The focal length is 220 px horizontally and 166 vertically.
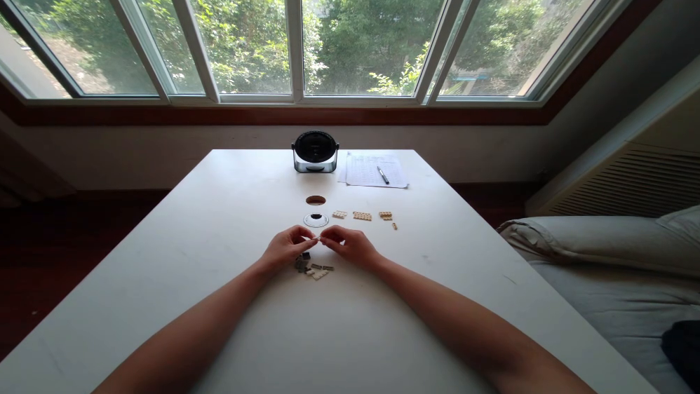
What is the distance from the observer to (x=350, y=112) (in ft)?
4.587

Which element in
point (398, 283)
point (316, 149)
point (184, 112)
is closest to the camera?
point (398, 283)

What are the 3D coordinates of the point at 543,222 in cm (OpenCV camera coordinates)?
(81.7, 14.8, 106.7)

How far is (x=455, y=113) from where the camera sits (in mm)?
1539

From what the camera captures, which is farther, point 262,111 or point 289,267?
point 262,111

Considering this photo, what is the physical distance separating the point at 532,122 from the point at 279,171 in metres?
1.870

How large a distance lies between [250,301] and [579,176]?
2194 mm

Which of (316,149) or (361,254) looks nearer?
(361,254)

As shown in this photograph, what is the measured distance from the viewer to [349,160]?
2.961 feet

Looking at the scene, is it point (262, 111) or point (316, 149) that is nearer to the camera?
point (316, 149)

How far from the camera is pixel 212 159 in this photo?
0.859 meters

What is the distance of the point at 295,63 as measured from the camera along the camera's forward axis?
1071 millimetres

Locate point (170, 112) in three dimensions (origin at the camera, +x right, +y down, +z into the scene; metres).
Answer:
(-1.063, -0.666, 1.163)

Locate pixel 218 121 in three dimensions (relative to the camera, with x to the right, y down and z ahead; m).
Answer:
(-0.857, -0.648, 1.317)

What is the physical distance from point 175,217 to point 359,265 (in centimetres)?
50.7

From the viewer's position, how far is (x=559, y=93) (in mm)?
1540

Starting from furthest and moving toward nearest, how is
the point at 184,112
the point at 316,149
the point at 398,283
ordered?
1. the point at 184,112
2. the point at 316,149
3. the point at 398,283

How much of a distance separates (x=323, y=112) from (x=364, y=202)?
1.061 metres

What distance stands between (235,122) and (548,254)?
1884mm

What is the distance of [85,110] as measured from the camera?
3.404ft

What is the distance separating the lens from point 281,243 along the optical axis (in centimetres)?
41.2

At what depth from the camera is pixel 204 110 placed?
119.1cm

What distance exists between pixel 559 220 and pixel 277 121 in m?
1.621
